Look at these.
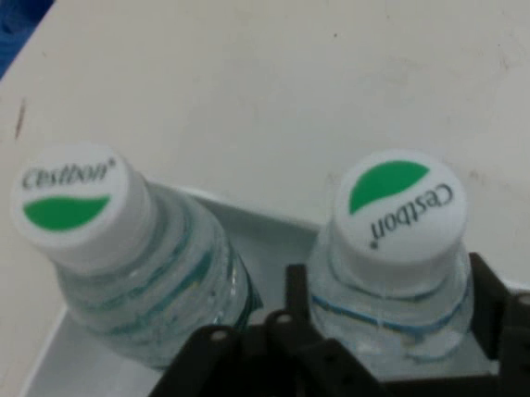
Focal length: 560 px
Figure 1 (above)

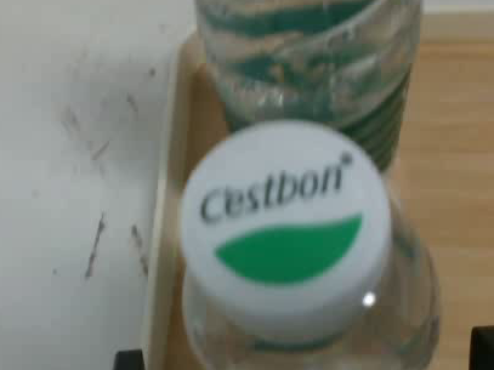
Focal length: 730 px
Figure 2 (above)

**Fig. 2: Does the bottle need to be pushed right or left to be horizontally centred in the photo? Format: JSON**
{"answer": "left"}

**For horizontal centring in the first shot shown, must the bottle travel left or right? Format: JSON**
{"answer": "right"}

